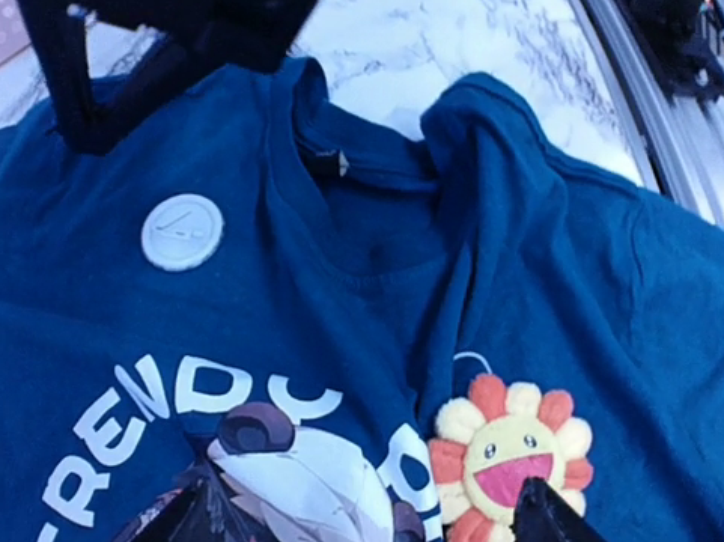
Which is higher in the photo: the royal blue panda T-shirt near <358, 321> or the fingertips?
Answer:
The royal blue panda T-shirt near <358, 321> is higher in the photo.
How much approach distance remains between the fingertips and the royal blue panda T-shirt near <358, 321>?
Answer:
4.2 inches along the approach axis.
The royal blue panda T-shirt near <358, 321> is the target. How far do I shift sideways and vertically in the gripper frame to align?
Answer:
Move 0.1 inches to the left and 1.0 inches down.
